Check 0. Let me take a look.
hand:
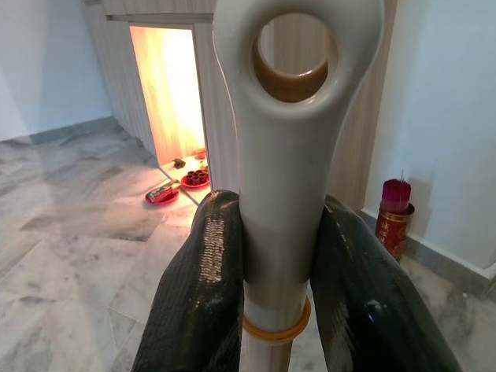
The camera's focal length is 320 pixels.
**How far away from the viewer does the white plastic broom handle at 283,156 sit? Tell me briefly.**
I'd say 65 mm.

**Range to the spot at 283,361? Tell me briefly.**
142 mm or so.

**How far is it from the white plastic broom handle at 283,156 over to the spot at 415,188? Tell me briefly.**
approx 1084 mm

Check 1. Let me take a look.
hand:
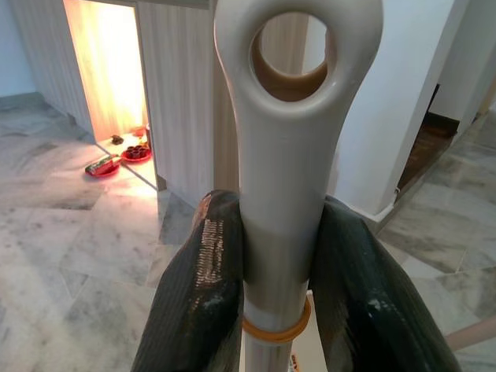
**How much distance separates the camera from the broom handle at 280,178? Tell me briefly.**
Roughly 68 mm from the viewpoint.

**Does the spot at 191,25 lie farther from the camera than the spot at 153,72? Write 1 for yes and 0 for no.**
0

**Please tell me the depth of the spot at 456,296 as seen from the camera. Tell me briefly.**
Somewhere near 1041 mm.

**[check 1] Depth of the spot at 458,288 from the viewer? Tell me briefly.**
Approximately 1069 mm.

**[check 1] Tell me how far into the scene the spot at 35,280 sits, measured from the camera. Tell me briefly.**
1021 mm, roughly.

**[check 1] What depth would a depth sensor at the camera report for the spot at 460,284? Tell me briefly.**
About 1087 mm from the camera.

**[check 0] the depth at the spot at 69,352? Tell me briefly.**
Somewhere near 889 mm.

